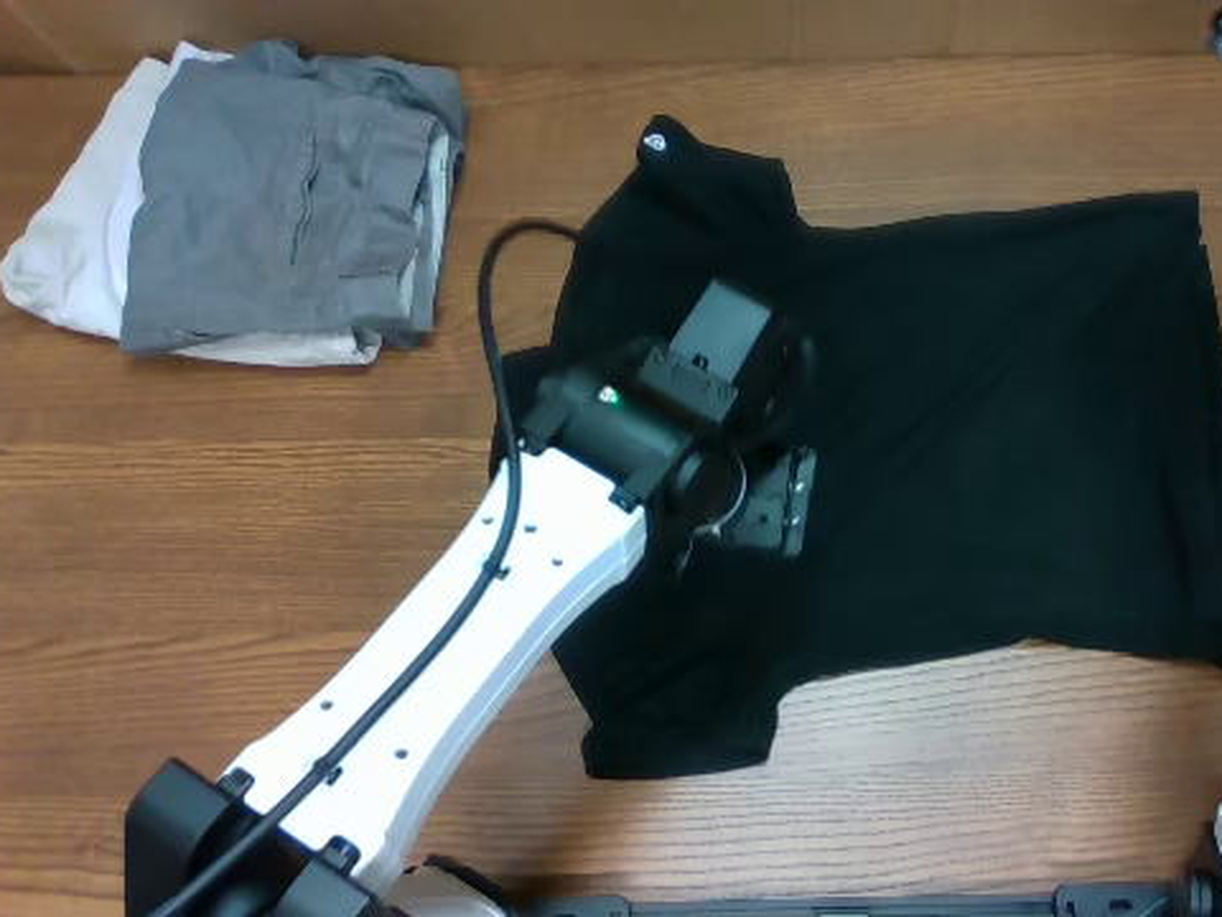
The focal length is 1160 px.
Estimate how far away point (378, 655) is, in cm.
43.8
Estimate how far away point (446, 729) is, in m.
0.431
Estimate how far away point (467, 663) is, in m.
0.440
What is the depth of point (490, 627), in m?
0.448
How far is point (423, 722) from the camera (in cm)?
42.6
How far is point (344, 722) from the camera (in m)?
0.421
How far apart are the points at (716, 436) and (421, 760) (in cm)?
19.1
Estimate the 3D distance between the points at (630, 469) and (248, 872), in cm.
21.4
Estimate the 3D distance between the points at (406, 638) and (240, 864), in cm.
11.2
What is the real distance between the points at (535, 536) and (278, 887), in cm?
16.6
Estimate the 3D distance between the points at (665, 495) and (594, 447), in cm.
3.8
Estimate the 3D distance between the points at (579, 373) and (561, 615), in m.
0.107
